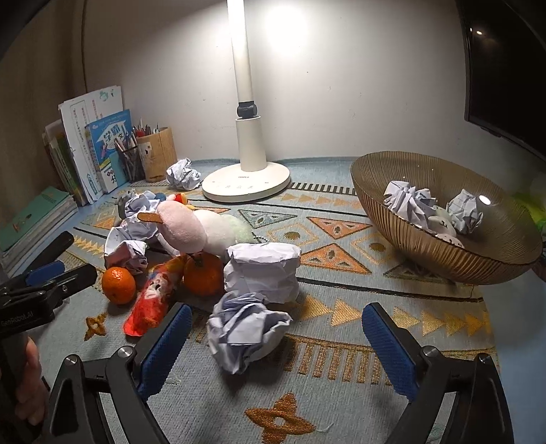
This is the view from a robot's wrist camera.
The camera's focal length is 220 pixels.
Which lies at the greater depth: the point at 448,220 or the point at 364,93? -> the point at 364,93
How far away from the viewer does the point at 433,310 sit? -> ~14.8 cm
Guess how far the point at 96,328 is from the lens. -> ~15.3 cm
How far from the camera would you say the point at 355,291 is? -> ~18.1 cm
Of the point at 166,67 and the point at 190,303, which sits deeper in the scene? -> the point at 166,67
